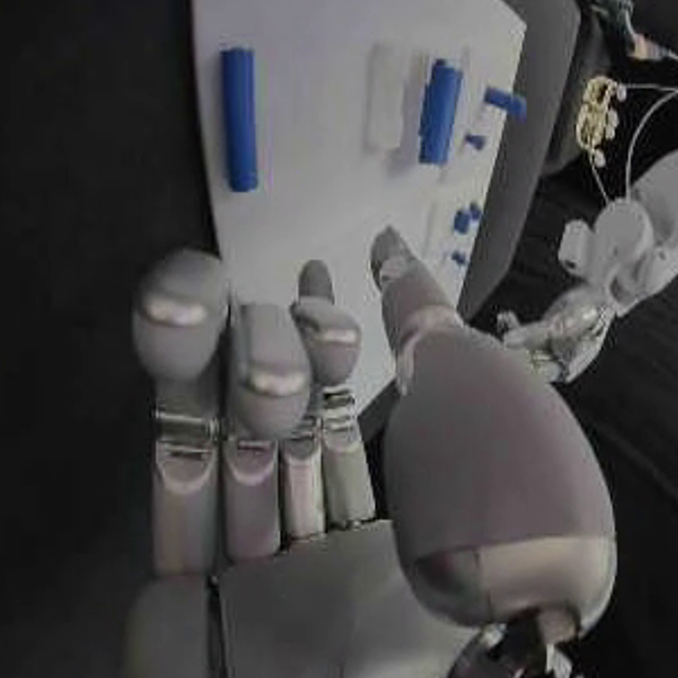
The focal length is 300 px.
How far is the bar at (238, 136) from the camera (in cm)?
10.6
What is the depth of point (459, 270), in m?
0.45
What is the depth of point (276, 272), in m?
0.18
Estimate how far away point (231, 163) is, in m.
0.12
